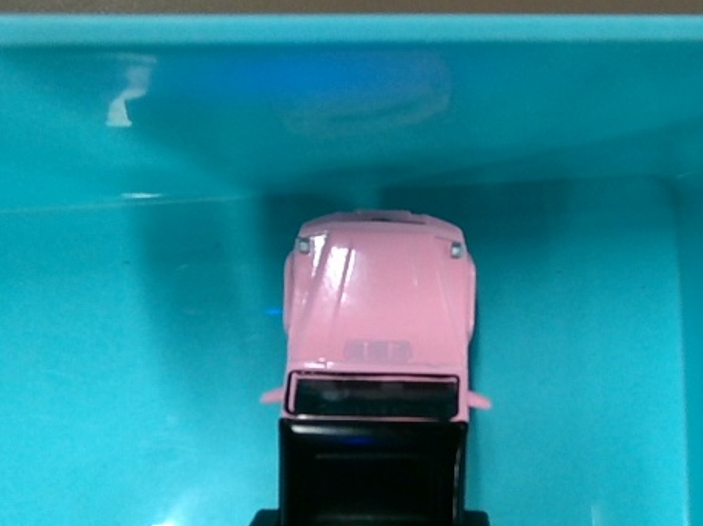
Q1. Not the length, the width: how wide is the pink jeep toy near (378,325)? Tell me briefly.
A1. roughly 50 mm

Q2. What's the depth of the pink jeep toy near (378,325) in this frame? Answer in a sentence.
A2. It's 153 mm away.

